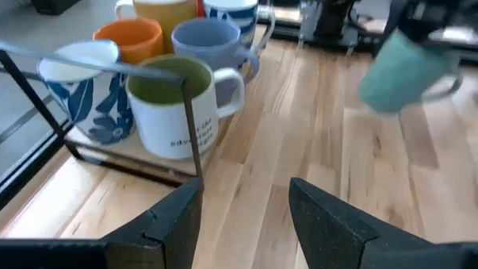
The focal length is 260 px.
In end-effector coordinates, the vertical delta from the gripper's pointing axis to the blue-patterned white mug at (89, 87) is 1 inch up.
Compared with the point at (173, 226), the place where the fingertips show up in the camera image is higher.
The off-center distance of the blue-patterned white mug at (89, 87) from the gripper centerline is 6 inches left.
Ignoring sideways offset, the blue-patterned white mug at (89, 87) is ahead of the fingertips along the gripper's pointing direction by 6 inches.
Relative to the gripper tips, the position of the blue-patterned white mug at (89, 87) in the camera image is higher.
